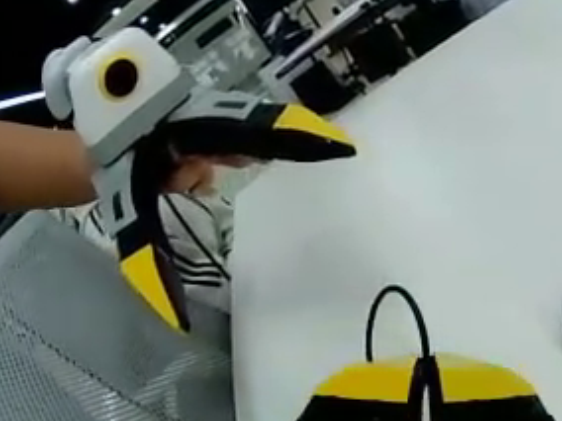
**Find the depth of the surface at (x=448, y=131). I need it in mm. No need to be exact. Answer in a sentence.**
The depth is 335 mm.

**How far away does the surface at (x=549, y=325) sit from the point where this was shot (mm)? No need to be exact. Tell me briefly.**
About 140 mm.

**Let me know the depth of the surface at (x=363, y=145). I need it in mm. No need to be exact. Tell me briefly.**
Depth: 445 mm.

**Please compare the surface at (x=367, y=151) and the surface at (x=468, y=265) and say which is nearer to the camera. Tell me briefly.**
The surface at (x=468, y=265), it seems.

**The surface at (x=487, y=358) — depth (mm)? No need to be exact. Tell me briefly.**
About 152 mm from the camera.

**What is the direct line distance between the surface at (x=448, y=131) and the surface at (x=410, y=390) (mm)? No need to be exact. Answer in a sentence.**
It's about 296 mm.

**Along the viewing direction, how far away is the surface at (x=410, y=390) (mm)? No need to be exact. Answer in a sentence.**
It's 85 mm away.

